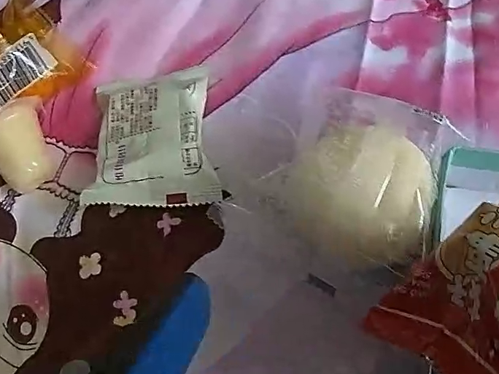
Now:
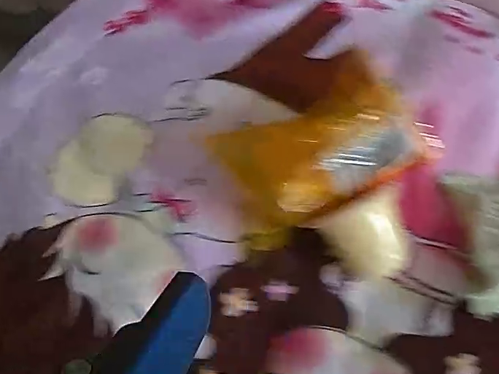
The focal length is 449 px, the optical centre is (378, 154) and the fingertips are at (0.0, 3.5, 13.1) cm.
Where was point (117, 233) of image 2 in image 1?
out of view
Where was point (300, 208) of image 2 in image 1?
out of view
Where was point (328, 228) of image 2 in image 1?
out of view
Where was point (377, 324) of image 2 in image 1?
[28, 231]
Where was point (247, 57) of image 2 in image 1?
out of view
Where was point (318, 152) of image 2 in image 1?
out of view
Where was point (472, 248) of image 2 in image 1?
[98, 146]
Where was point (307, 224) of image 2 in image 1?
out of view
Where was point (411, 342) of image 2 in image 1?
[46, 244]
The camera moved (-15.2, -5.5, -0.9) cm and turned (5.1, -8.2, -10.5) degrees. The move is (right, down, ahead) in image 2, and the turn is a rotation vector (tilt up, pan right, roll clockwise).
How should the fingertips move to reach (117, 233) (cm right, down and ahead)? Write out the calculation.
In image 1: out of view, so can't triangulate
Depth ≈ 19.9 cm
Right of the camera ≈ -13.3 cm
Down from the camera ≈ 4.0 cm
Offset = (right, down, depth) - fingertips = (-13.3, 4.0, 19.9) - (0.0, 3.5, 13.1) = (-13.3, 0.5, 6.8) cm
Between the fingers? no
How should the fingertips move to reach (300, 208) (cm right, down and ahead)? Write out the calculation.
In image 1: out of view, so can't triangulate
Depth ≈ 18.8 cm
Right of the camera = (x - centre x) · depth / focal length = (300 - 378) · 18.8 / 449 = -3.3 cm
Down from the camera = (y - centre y) · depth / focal length = (208 - 154) · 18.8 / 449 = 2.3 cm
Offset = (right, down, depth) - fingertips = (-3.3, 2.3, 18.8) - (0.0, 3.5, 13.1) = (-3.3, -1.2, 5.7) cm
Between the fingers? no
